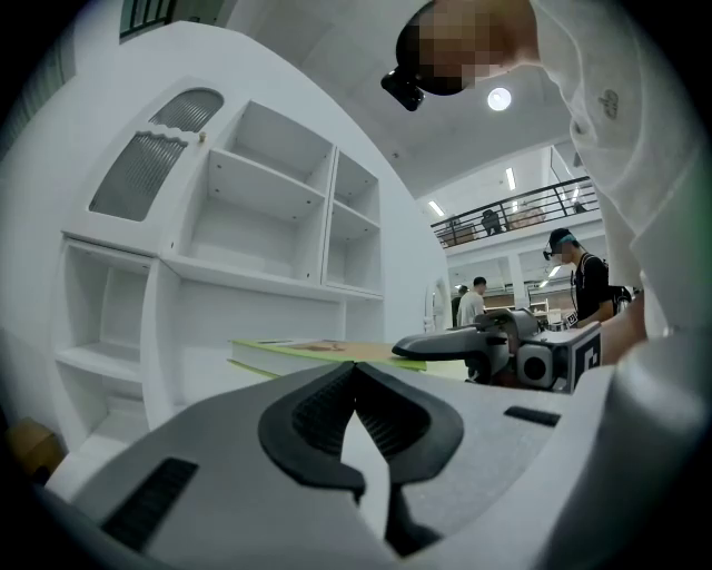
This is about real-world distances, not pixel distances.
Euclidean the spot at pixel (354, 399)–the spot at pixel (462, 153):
464.6 centimeters
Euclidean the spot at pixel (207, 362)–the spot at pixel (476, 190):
527.7 centimeters
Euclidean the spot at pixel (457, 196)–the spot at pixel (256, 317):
496.6 centimeters
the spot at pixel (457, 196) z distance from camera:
368.1 centimeters
